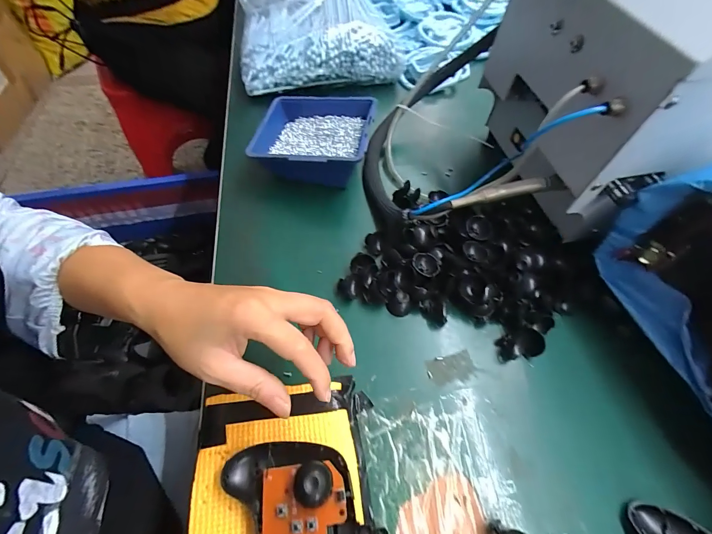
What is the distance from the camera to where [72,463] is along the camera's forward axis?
0.202 meters

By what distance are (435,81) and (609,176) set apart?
0.281 meters

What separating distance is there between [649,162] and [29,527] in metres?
0.487

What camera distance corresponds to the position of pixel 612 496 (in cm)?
26.6

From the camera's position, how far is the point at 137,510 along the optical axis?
1.070 feet

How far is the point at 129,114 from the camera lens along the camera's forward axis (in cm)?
103.0

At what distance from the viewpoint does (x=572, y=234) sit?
14.80 inches

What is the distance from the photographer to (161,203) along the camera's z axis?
0.968 meters

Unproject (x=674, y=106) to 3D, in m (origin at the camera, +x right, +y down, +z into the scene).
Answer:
(0.220, -0.111, 0.228)

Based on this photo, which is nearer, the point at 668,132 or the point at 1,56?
the point at 668,132

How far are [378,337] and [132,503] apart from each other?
0.296m

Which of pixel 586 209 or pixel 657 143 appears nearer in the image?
pixel 657 143

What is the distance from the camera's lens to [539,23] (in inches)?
12.31

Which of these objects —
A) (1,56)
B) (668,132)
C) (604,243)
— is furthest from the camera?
(1,56)

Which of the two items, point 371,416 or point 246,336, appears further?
point 371,416

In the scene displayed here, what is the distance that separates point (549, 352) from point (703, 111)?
0.732 ft

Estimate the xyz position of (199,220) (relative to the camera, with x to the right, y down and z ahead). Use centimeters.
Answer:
(-49.0, -14.5, 102.9)

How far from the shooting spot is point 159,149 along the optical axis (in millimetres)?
1124

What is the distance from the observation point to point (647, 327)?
316 mm

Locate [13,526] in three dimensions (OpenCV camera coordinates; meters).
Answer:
(-0.170, 0.129, 0.163)

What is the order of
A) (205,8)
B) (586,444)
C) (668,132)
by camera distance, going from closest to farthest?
(668,132)
(586,444)
(205,8)

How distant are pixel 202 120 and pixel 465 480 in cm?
126.7

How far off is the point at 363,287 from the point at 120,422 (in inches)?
14.21
